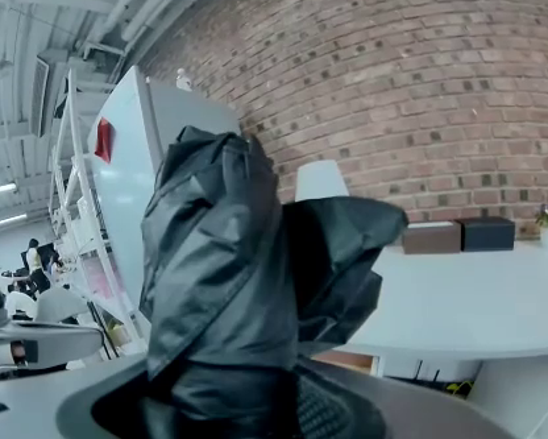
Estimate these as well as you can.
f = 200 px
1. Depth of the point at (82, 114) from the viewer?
about 82.6 centimeters
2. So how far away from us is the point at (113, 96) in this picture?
about 51.2 centimeters
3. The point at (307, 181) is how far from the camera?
about 72.6 centimeters
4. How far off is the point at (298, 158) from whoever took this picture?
about 94.2 centimeters
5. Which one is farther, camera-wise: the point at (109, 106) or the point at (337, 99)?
the point at (337, 99)
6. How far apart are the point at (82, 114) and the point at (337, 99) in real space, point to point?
about 140.7 centimeters
